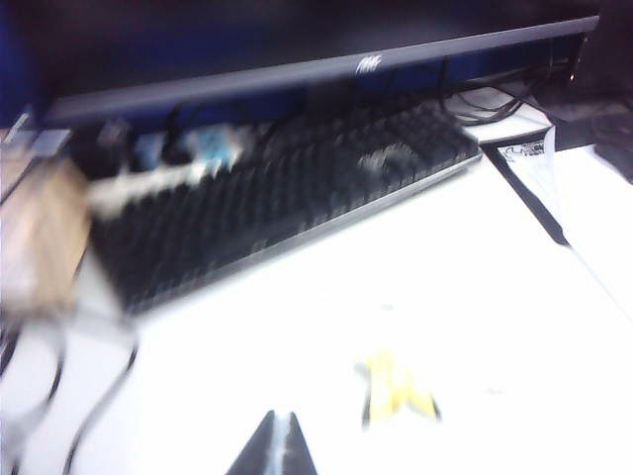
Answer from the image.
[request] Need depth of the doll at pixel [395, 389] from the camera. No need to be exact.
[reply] about 36 centimeters
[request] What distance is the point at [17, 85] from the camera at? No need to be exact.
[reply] about 35 centimeters
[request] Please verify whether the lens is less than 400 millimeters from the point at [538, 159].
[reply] no
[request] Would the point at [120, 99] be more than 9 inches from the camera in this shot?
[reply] yes
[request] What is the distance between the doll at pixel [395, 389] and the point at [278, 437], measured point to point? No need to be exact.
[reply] about 29 centimeters
